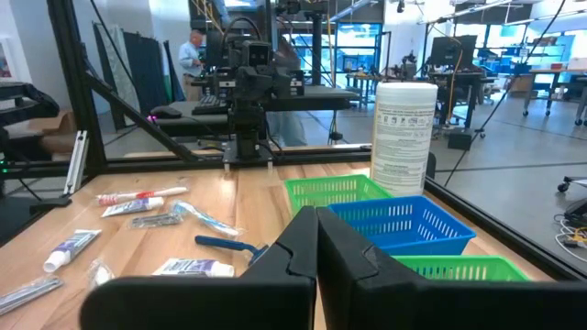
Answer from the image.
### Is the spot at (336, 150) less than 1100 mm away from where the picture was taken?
Yes.

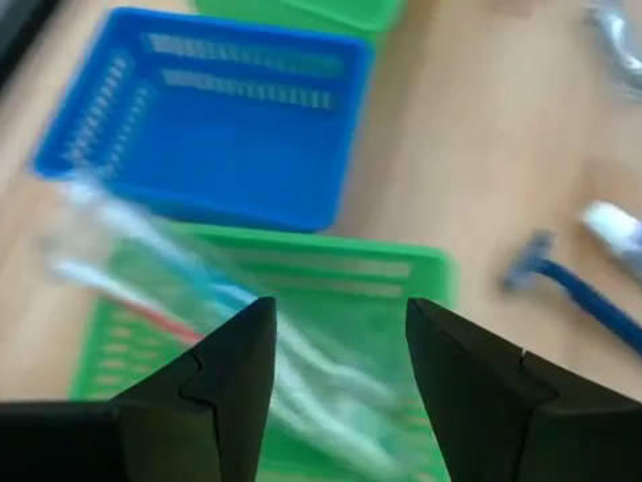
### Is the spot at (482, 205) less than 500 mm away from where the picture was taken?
Yes.

